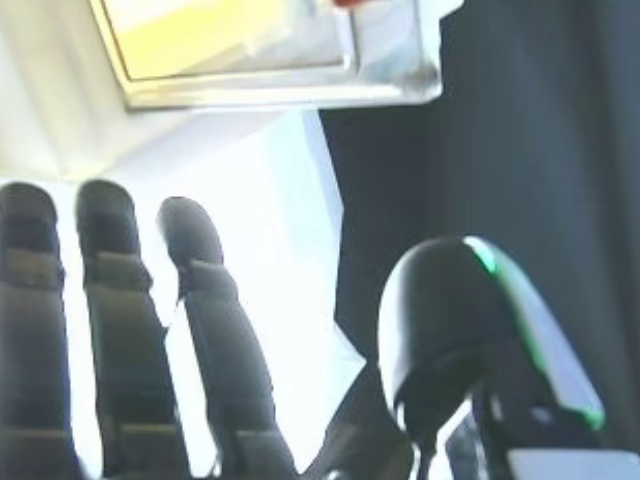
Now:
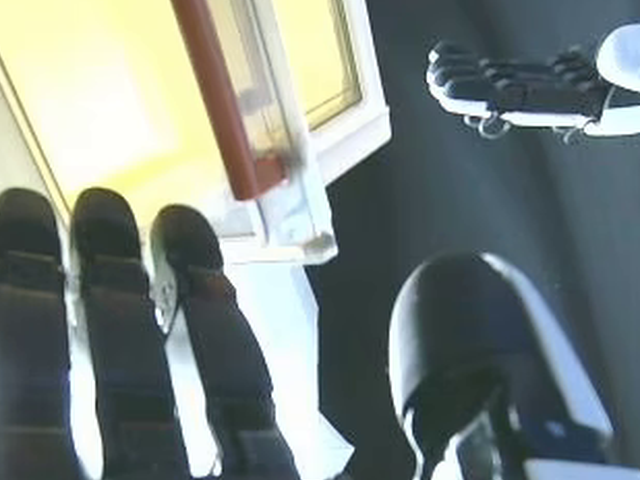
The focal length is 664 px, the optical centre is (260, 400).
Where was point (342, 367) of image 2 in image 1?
[360, 277]
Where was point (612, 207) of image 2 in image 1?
out of view
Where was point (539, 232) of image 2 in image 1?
[584, 146]
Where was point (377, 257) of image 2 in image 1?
[409, 161]
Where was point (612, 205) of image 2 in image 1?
out of view
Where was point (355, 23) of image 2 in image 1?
out of view
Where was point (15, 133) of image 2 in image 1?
out of view
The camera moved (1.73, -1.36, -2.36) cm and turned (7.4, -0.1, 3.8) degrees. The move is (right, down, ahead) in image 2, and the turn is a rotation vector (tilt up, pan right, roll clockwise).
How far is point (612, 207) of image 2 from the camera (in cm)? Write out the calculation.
Match in image 1: out of view, so can't triangulate
Depth: about 78.9 cm
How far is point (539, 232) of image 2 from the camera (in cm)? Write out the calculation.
Match in image 1: (584, 146)
Lens distortion: too large to triangulate
Depth: about 84.2 cm
